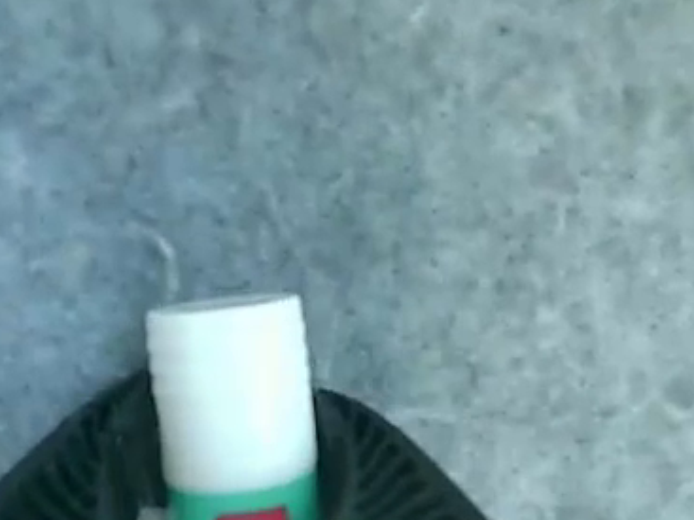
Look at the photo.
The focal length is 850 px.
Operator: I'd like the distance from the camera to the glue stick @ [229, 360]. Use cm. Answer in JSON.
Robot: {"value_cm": 11.5}
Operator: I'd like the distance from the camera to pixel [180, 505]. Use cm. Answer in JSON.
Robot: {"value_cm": 11.8}
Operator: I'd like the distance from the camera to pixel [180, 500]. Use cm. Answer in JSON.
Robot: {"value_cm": 11.8}
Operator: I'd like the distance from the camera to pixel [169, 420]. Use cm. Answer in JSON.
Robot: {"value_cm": 11.7}
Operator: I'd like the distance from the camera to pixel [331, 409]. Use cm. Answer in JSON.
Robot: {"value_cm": 12.5}
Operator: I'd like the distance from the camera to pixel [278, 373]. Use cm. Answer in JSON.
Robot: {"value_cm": 11.8}
